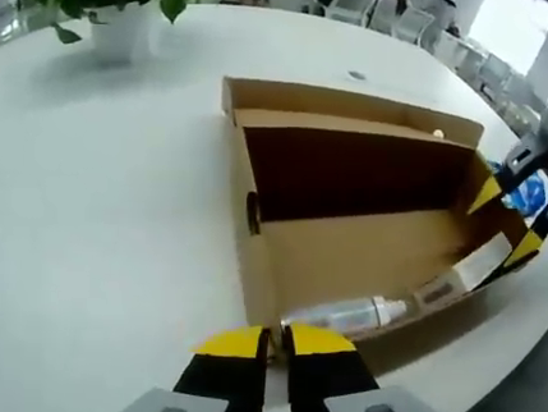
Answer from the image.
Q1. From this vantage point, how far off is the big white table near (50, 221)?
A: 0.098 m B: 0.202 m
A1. B

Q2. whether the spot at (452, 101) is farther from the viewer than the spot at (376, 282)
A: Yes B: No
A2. A

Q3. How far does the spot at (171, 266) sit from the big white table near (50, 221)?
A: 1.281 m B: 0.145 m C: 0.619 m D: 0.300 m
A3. B

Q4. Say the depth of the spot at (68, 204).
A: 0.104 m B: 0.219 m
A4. B

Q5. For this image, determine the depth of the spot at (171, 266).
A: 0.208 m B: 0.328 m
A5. A

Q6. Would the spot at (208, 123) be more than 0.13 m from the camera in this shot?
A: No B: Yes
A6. B

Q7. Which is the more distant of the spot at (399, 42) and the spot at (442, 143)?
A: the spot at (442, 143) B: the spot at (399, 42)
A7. B

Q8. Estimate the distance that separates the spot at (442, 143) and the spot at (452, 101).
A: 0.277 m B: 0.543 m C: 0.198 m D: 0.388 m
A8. B

